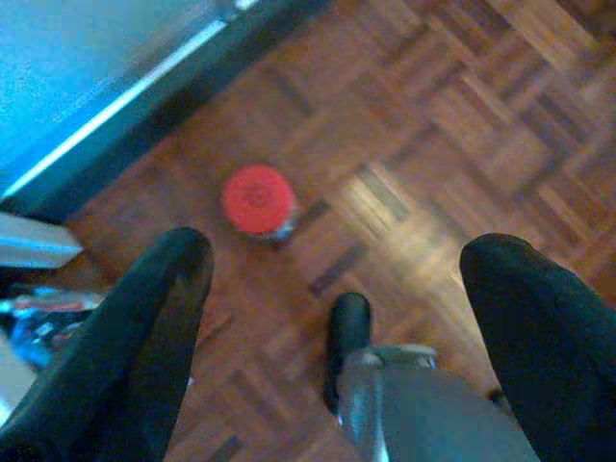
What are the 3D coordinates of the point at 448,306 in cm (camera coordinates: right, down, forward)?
(24.5, 13.1, 67.7)

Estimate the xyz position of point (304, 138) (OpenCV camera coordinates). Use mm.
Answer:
(-6, -167, 695)

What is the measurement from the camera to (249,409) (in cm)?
65.6

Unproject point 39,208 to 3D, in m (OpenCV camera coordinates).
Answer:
(-0.437, -0.038, 0.630)

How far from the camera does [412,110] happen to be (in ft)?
2.33

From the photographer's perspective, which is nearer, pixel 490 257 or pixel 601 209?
pixel 490 257

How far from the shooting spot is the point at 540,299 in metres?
0.07

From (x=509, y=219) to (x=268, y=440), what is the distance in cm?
57.0

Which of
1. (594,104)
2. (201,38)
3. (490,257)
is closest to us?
(490,257)

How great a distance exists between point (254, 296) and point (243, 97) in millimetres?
355

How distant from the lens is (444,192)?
2.274 ft

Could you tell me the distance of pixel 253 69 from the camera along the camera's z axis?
27.53 inches

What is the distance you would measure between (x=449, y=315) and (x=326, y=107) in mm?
430

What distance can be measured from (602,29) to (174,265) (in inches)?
38.30

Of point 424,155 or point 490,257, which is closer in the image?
point 490,257

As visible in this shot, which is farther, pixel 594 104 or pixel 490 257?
pixel 594 104

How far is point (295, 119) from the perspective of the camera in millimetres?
698

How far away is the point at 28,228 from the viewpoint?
547 millimetres

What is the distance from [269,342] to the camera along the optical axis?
2.171 feet

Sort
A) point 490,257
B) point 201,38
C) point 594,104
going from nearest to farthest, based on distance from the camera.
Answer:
point 490,257 → point 201,38 → point 594,104

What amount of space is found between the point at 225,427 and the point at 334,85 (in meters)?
0.63

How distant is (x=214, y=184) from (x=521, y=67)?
615mm

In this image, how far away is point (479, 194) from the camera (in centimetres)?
69.4
